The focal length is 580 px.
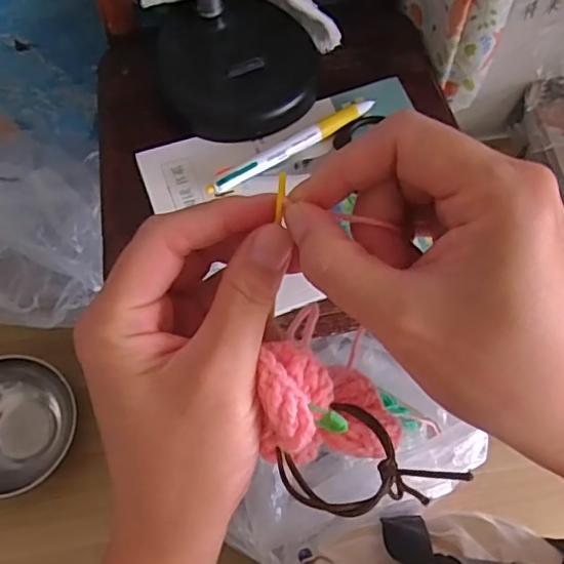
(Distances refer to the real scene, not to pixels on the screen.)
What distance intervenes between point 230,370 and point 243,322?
1.7cm

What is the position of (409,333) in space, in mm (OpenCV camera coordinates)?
(40, 16, 184)

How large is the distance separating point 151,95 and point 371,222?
0.299 meters

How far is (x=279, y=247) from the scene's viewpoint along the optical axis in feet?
0.687

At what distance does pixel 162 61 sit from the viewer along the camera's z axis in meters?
0.452

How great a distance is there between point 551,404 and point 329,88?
1.081 ft

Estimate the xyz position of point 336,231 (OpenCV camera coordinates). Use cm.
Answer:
(1.8, -1.7, 19.4)

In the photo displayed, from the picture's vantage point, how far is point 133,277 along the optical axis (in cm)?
20.3

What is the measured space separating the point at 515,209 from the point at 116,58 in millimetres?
391

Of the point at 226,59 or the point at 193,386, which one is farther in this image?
the point at 226,59

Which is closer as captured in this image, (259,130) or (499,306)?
(499,306)

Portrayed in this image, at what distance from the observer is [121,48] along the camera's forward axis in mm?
464

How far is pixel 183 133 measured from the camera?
431mm

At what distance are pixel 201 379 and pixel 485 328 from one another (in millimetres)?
91

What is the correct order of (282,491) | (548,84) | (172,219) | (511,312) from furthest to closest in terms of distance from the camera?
(548,84), (282,491), (172,219), (511,312)

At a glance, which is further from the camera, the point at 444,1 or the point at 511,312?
the point at 444,1

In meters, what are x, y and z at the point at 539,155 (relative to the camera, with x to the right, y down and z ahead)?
(0.311, -0.153, 0.703)

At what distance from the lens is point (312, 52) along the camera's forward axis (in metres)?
0.452

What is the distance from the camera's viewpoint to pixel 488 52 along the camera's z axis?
448mm

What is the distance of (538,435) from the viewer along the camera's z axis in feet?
0.624

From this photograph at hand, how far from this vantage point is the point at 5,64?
54.3 centimetres

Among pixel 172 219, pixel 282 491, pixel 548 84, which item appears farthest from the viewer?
pixel 548 84
